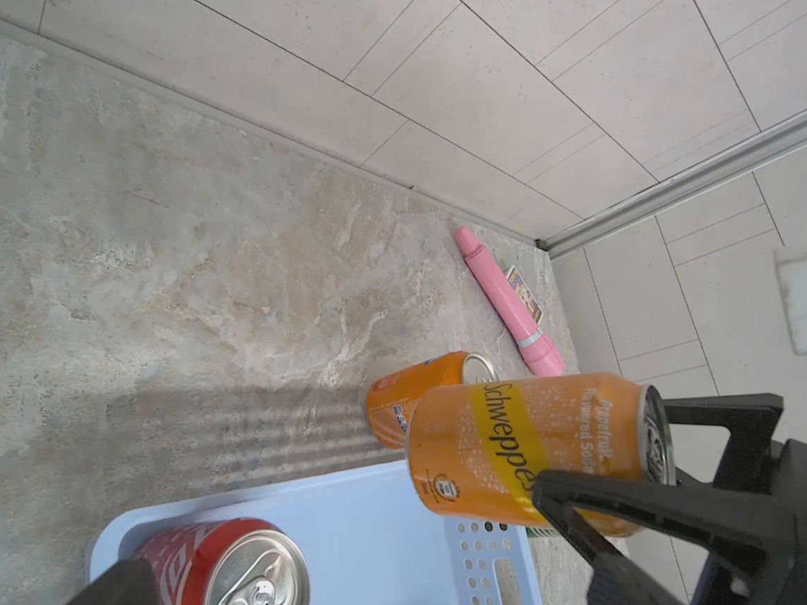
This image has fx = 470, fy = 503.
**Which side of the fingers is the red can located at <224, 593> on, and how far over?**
left 6.4 cm

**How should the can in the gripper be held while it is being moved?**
Firmly, but without crushing it.

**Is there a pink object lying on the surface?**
Yes, a long pink object is lying near the wall.

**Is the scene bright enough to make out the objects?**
Yes, the scene is evenly lit and the main objects are easy to see.

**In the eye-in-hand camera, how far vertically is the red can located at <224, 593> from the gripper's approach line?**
down 10.4 cm

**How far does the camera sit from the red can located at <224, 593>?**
20.0 cm

